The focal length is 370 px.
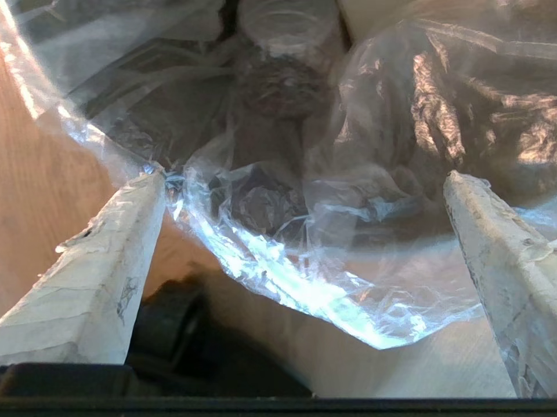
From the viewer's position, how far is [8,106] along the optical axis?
0.52 metres

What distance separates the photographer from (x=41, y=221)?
2.028 feet

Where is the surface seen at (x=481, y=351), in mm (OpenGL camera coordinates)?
(300, -211, -550)

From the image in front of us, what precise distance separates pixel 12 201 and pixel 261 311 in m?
0.45

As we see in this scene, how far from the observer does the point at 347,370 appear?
2.085 ft

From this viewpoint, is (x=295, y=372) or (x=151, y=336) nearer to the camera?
(x=151, y=336)

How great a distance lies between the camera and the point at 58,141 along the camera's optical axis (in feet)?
1.74

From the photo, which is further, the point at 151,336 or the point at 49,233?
the point at 49,233

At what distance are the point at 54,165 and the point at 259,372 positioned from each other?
0.43 metres

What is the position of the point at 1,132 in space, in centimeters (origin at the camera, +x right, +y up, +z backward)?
(-40.8, 11.2, -54.6)

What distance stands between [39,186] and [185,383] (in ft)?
1.27

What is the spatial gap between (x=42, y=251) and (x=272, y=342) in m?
0.43

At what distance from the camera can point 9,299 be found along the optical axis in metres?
0.75

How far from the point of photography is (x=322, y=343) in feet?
2.02

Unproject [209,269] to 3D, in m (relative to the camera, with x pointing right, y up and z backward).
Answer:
(-0.108, -0.095, -0.590)

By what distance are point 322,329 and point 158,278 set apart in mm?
281

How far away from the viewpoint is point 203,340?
0.54 meters

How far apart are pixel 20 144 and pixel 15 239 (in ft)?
0.65

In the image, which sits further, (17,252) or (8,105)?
(17,252)

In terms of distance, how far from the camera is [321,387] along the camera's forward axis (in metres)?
0.67

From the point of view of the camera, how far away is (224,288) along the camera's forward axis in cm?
60.2
